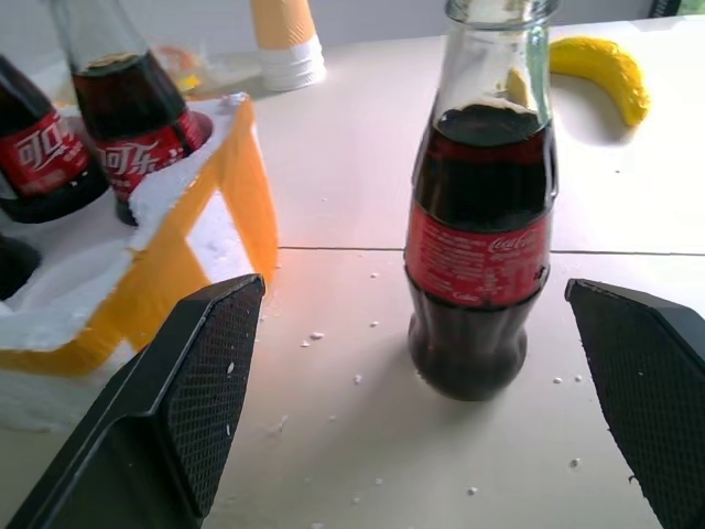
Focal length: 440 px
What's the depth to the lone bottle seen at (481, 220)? 0.136 metres
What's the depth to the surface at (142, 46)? 0.220 metres
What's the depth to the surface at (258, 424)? 0.212 metres
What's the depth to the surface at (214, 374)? 0.073 metres
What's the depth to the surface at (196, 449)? 0.065 metres
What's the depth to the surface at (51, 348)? 0.132 metres
